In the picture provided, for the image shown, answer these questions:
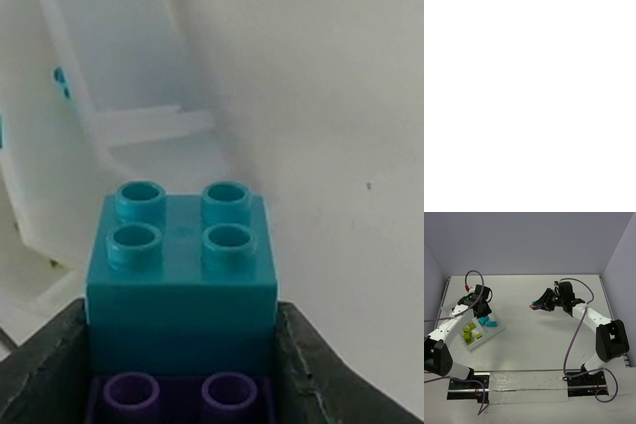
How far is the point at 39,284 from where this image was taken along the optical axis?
56.5cm

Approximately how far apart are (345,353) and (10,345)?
0.491 metres

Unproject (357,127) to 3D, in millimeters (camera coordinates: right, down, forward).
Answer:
(63, -36, 329)

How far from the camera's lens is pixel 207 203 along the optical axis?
143 mm

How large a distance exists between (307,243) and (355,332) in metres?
0.048

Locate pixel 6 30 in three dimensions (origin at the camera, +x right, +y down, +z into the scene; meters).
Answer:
(-0.126, -0.112, 0.465)

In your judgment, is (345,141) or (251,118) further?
(251,118)

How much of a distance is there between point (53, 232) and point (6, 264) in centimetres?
12.0

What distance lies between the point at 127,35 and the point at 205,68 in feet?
0.147

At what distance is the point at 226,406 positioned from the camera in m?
0.126

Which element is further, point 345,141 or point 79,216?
point 79,216

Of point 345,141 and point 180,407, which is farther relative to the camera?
point 345,141

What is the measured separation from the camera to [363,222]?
33.6 centimetres

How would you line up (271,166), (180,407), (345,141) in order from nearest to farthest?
1. (180,407)
2. (345,141)
3. (271,166)

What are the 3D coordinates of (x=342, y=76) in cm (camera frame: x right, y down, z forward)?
(5.7, -5.9, 33.2)

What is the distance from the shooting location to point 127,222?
0.143 meters

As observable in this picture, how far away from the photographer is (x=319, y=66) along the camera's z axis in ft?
1.124

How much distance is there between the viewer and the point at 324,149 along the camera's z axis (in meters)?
0.349

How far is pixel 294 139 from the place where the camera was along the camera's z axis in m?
0.364

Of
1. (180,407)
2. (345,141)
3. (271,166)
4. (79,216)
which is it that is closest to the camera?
(180,407)

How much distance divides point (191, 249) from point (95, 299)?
0.79 inches

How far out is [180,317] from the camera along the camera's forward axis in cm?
12.4

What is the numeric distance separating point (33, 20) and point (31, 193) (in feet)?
0.343
